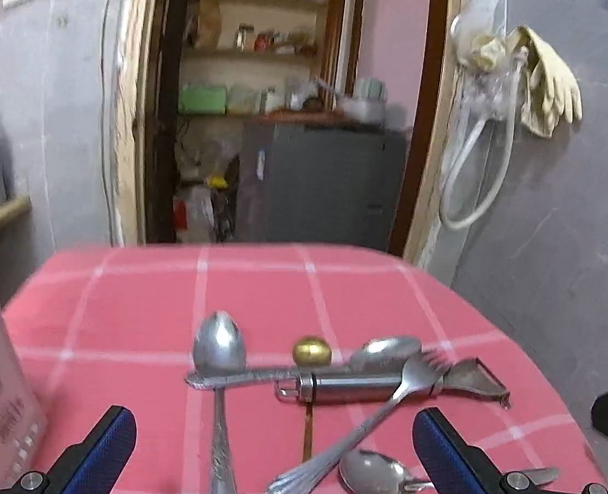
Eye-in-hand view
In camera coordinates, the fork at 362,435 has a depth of 17 cm.
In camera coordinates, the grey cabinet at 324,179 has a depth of 109 cm.
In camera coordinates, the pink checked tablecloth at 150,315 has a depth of 24 cm.
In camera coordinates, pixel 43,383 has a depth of 16 cm.
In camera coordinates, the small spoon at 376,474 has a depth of 14 cm.
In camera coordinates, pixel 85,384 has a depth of 17 cm.
